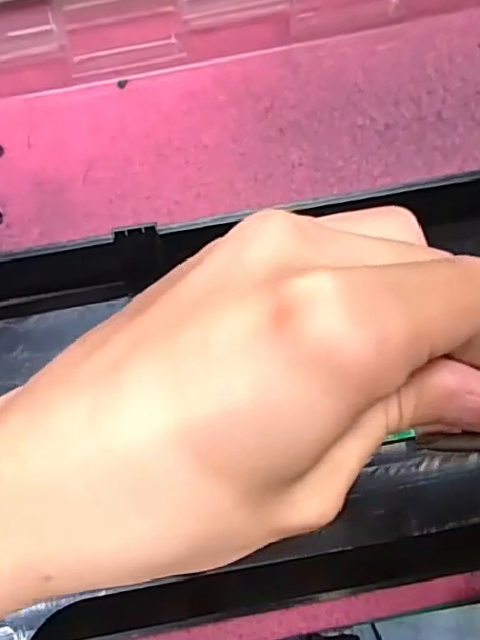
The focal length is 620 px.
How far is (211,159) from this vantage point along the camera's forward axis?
277mm

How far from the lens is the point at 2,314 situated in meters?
0.249

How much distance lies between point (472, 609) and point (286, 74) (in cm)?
33.4

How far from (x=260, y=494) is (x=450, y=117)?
0.232 m

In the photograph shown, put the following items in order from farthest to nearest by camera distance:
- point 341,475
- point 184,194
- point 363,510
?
point 184,194, point 363,510, point 341,475

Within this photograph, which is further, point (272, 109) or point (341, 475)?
point (272, 109)

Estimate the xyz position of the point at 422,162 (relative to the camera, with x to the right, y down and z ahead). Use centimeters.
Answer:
(7.8, -6.7, 28.6)

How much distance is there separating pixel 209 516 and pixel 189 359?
31mm

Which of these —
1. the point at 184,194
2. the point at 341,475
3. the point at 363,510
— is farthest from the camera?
the point at 184,194

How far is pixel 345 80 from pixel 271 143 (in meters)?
0.045

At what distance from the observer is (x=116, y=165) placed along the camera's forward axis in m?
0.273

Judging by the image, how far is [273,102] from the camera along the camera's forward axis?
0.289m

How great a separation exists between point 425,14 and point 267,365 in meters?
0.258

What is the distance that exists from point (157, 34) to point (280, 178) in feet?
0.277

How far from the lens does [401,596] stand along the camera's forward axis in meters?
0.233

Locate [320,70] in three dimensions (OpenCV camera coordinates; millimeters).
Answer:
(35, -110, 296)

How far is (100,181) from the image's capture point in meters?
0.271

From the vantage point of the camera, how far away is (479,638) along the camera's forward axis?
0.382 metres

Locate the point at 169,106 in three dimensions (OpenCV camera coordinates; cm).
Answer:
(-3.2, -9.3, 28.3)

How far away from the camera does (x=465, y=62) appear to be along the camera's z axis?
0.994 feet

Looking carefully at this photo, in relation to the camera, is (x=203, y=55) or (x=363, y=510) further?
(x=203, y=55)

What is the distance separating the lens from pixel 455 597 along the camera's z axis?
235 mm

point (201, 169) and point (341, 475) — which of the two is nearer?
point (341, 475)
